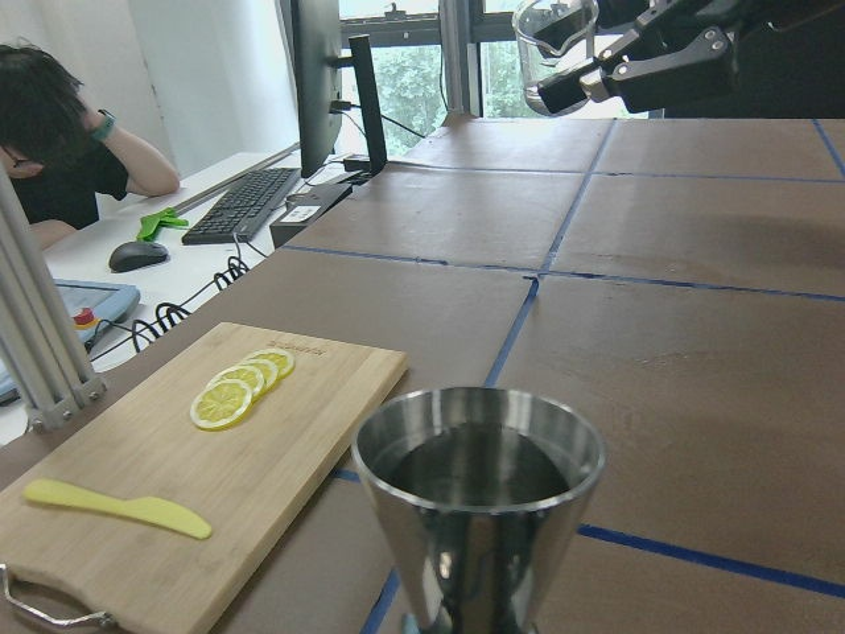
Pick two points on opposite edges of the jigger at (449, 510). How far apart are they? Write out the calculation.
True size ≈ 4.4 cm
Endpoints: (374, 510), (582, 510)
Apparent size = 582 - 374 = 208 px
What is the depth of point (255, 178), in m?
1.64
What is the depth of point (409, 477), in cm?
16.7
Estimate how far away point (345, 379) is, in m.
0.60
